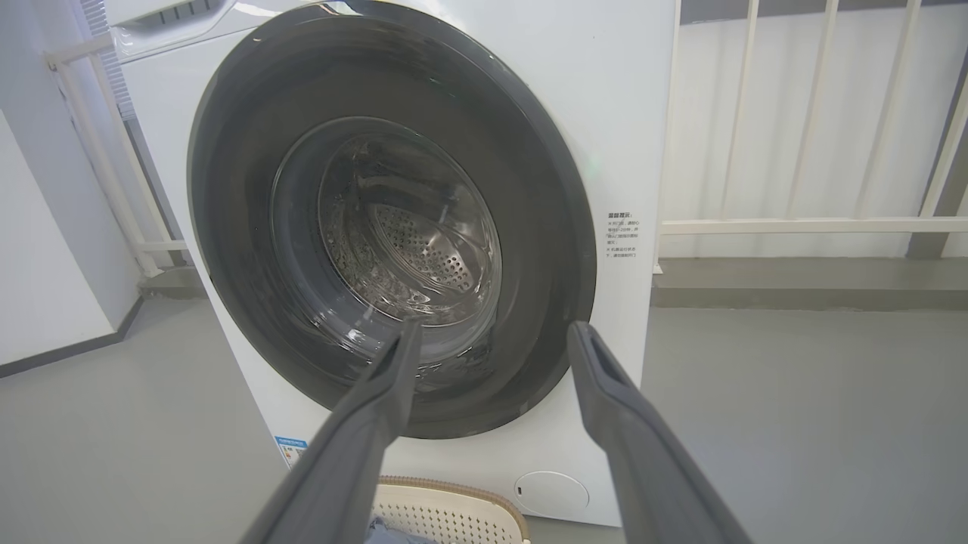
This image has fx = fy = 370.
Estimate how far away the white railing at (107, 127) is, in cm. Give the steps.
Actual size ≈ 95.3 cm
Edge pixels: (77, 45), (160, 272)
Size in the image = √((160 − 77)² + (272 − 45)²) = 242 px
Depth = focal length × actual size / size in the image = 370 × 95.3 / 242 = 145.7 cm
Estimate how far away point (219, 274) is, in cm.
46.1
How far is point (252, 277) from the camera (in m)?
0.473
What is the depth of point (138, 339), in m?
1.366
